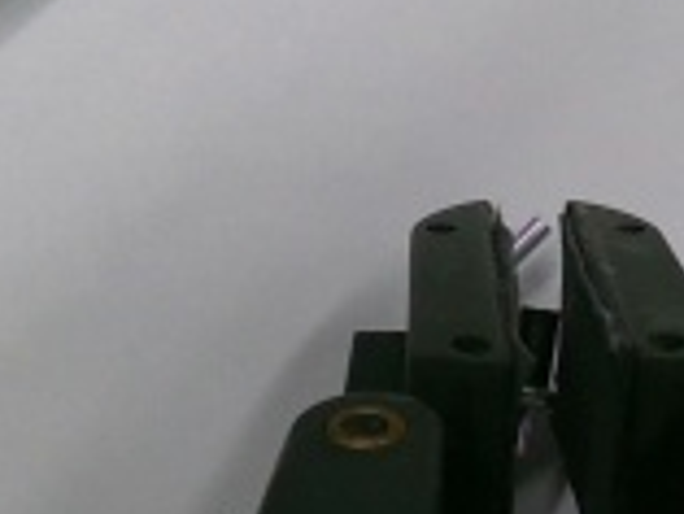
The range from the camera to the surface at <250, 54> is 13 cm.
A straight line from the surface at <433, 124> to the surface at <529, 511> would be 6 cm long.
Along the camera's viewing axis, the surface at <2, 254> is 12 cm out.
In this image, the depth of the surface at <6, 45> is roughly 13 cm.
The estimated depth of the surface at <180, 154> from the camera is 13 cm.
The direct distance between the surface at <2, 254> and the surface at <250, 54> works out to 4 cm.
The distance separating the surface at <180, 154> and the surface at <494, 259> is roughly 5 cm.
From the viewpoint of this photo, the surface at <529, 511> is 10 cm away.
